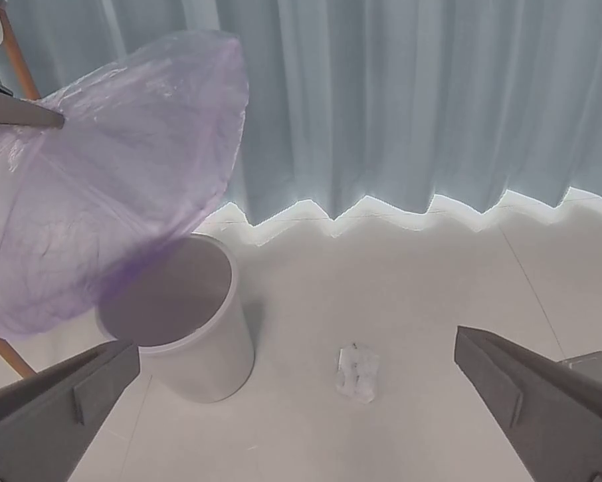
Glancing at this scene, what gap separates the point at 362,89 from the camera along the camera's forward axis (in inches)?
26.07

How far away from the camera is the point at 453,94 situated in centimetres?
65.0

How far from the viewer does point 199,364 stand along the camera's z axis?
1.570 ft

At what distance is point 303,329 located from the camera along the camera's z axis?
0.68 metres

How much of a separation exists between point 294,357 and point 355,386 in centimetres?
12.3

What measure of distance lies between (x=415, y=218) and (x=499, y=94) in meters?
0.38

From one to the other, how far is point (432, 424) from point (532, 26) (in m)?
0.76

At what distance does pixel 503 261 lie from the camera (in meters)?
0.75

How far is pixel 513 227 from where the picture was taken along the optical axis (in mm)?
821

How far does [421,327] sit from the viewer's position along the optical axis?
2.172 ft

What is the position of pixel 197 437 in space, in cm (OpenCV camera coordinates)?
(-16.7, 32.8, 53.1)

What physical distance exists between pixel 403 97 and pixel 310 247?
409mm

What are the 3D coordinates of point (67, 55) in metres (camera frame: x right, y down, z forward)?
(-0.538, -0.398, 0.610)

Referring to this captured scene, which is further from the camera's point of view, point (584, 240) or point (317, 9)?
point (584, 240)

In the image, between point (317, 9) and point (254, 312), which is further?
point (254, 312)

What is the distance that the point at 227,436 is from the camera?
0.54 m

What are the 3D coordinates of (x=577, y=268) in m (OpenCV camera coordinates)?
(0.666, 0.092, 0.705)

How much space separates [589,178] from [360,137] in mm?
661

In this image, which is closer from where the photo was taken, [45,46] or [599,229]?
[45,46]

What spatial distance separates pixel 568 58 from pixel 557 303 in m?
0.53

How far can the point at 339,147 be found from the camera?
2.523 feet
